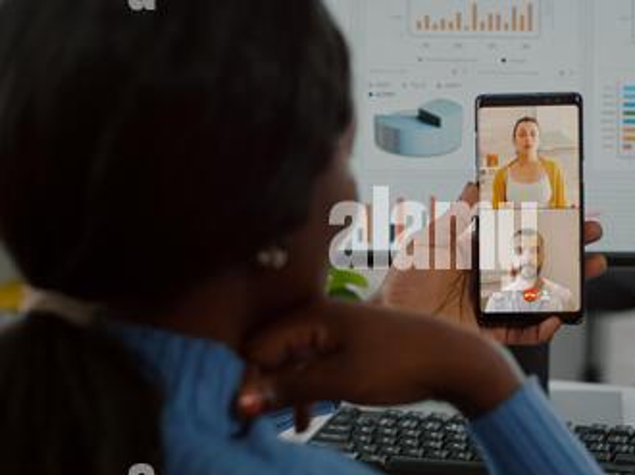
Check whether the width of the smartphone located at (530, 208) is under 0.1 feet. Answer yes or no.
no

